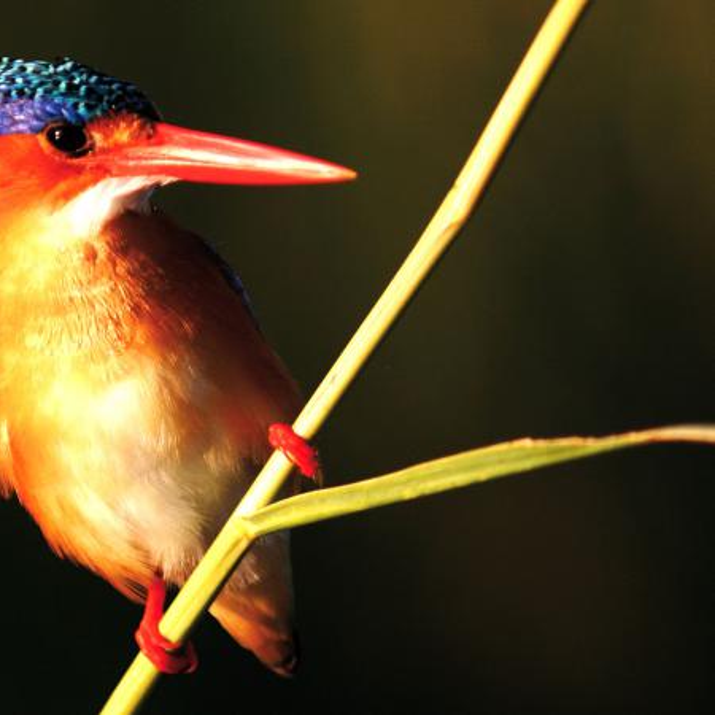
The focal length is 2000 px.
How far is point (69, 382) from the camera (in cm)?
26.9
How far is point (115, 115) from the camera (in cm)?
25.9
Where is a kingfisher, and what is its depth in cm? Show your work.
Pixel: (119, 339)
Edges: (34, 62), (277, 672)
Apparent span = sqrt((277 - 34)**2 + (672 - 62)**2) = 657 px
Physical span ~ 9.0 cm
Depth = focal length * physical span / apparent span = 2000 * 9.0 / 657 = 27.4 cm
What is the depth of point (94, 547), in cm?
29.7
